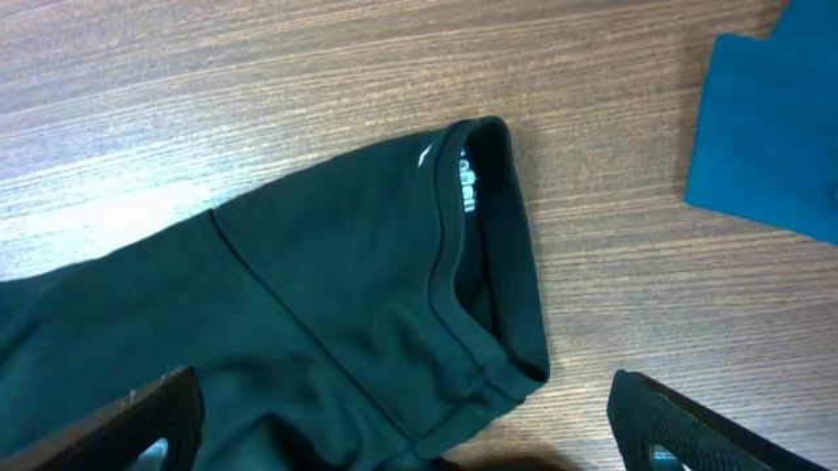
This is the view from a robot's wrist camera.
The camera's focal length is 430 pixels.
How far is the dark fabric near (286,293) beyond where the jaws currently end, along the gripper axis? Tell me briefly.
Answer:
Around 11.9 cm to go.
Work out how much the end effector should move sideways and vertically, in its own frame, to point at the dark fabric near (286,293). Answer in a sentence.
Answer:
The alignment correction needed for the dark fabric near (286,293) in the gripper's own frame is 6.9 cm to the left and 5.1 cm down.
